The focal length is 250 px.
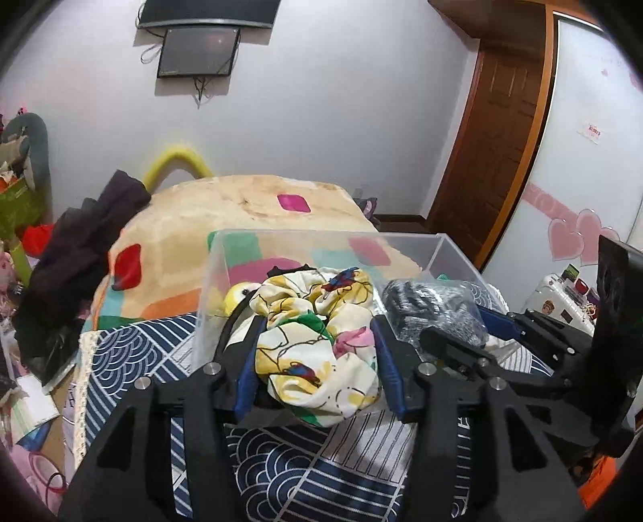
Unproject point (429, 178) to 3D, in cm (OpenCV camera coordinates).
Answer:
(101.5, -76.4, 210.2)

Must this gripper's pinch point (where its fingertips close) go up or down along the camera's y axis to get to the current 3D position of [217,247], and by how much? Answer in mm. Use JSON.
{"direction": "up", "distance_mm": 45}

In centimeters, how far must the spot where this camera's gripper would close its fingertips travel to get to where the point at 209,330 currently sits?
7.2

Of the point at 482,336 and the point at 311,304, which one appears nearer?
the point at 311,304

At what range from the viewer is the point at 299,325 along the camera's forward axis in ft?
0.351

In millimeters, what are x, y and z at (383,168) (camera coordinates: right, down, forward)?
(486, -713, 1813)

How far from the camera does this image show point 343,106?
136.3cm

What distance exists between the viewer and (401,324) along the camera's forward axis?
156 millimetres

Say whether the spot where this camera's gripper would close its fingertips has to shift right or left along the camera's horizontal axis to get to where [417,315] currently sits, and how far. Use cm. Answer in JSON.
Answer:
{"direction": "right", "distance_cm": 6.5}

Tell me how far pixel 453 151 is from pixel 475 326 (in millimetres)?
2257

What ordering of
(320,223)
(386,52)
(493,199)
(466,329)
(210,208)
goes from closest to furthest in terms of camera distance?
(466,329), (210,208), (320,223), (386,52), (493,199)

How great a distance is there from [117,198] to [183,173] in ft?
2.582

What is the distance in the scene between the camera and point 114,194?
50.8 centimetres

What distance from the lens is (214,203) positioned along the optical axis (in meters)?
0.543

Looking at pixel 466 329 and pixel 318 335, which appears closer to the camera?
pixel 318 335

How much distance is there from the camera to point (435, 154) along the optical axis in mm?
1942

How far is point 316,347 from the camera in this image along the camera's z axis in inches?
3.89

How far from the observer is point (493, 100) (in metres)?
1.339

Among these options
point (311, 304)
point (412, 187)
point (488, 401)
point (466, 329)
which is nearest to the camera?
point (488, 401)

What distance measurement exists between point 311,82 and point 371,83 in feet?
1.409

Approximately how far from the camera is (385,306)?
0.163 meters

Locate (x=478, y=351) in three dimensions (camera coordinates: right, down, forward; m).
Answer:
(0.088, 0.052, 0.113)

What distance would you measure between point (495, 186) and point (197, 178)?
2.101 metres

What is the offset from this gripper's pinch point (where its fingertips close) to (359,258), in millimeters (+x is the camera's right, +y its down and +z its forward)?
(40, -36, 131)

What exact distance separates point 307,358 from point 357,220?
671 mm

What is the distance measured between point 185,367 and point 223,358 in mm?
129
